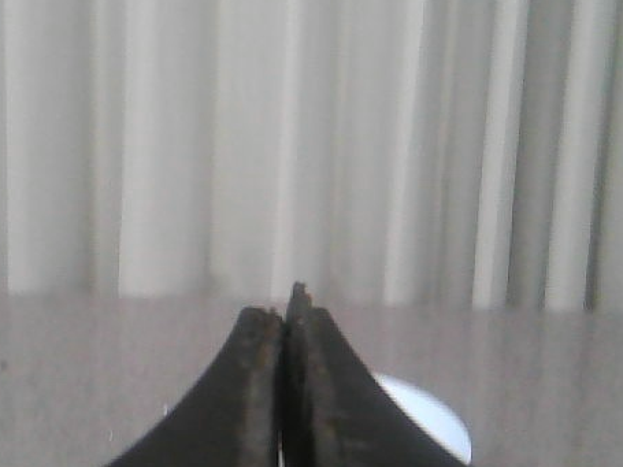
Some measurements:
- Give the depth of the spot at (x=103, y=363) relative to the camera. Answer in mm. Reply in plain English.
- I'd estimate 579mm.
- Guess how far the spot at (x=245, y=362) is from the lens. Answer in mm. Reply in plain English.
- I'd say 100mm.
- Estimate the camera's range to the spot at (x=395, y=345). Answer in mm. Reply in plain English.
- Approximately 654mm.
